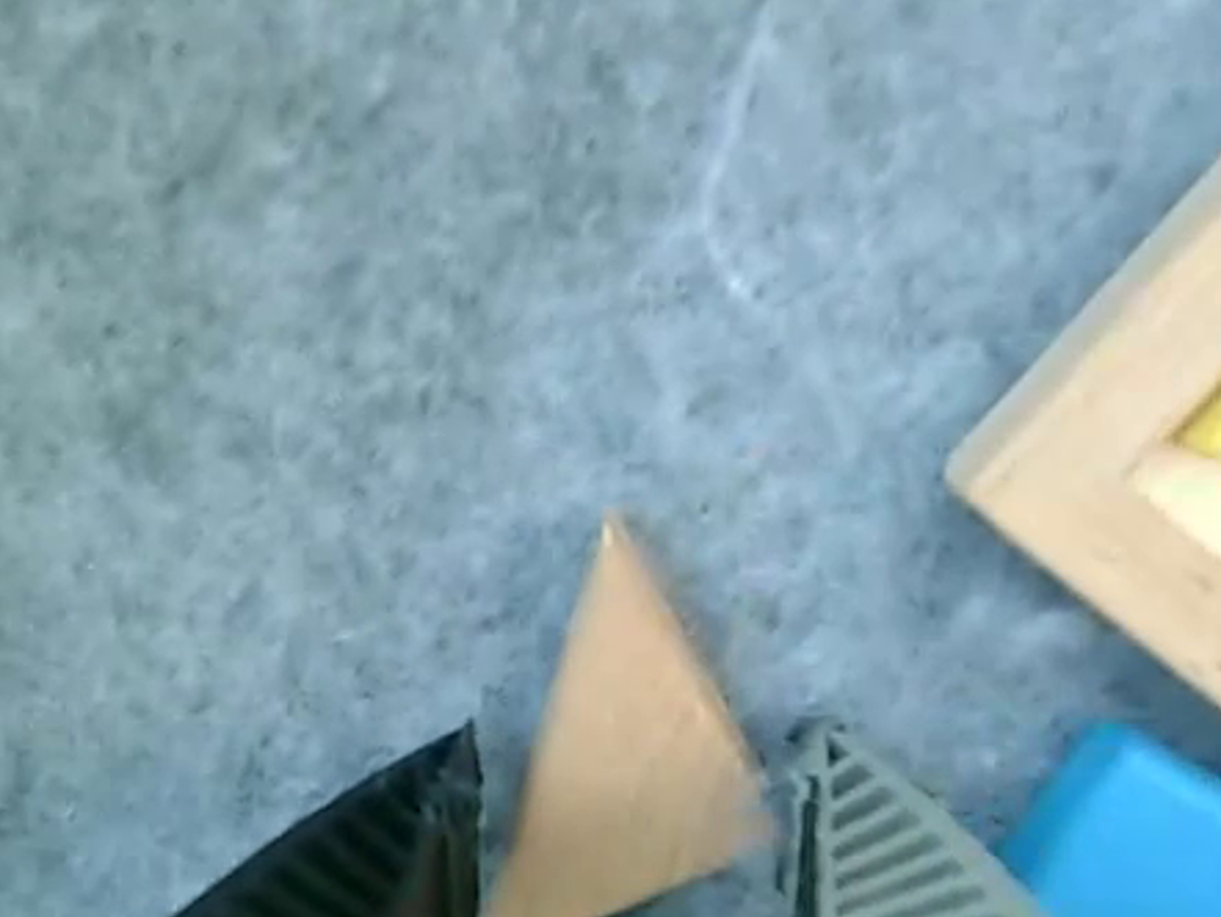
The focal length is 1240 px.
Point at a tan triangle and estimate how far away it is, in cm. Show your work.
Position in the image: (622, 686)
Endpoints: (538, 736), (762, 804)
Apparent span = √((762 - 538)² + (804 - 736)²) = 234 px
Physical span ≈ 2.2 cm
Depth = focal length × physical span / apparent span = 1240 × 2.2 / 234 = 11.7 cm
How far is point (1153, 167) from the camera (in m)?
0.099
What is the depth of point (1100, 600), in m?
0.103
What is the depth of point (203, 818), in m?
0.129
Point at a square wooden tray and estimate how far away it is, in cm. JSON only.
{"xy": [1106, 412], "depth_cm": 9.7}
